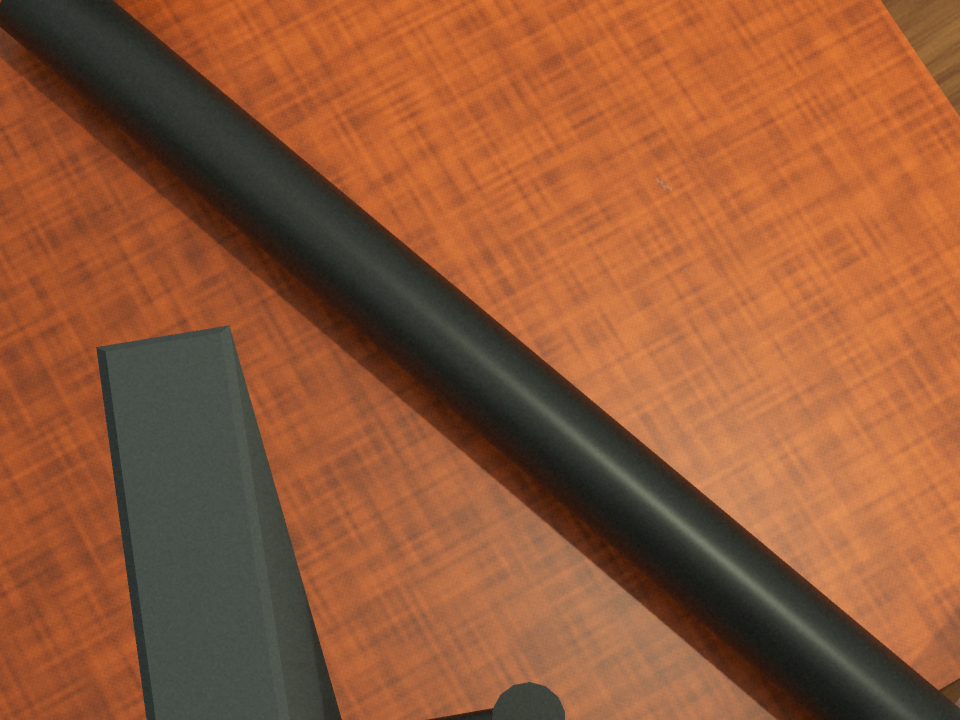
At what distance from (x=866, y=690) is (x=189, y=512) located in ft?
1.145

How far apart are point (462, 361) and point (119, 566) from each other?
100mm

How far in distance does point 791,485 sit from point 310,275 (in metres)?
0.133

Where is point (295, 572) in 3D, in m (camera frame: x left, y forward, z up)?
(0.026, 0.341, -0.030)

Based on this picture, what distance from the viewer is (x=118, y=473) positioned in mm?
244

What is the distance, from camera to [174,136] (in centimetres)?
60.6

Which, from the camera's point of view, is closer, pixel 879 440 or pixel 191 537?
pixel 191 537

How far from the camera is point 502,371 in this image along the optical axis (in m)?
0.586

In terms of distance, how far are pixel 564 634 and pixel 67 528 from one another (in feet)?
0.418

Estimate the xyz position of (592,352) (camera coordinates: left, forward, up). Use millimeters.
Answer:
(-29, 615, 2)

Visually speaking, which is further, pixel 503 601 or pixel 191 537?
pixel 503 601

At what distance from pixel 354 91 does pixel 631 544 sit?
14.7 centimetres

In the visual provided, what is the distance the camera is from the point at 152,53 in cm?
61.2

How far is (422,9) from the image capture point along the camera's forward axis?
0.643 m

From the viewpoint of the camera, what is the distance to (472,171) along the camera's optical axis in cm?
62.9

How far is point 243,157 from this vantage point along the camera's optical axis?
603 millimetres

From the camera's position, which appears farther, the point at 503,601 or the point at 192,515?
the point at 503,601

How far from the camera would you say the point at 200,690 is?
237 mm

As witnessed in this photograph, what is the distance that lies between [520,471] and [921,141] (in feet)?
0.460

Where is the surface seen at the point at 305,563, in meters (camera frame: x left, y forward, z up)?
(0.044, 0.598, -0.051)

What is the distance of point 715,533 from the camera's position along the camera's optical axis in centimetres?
57.5
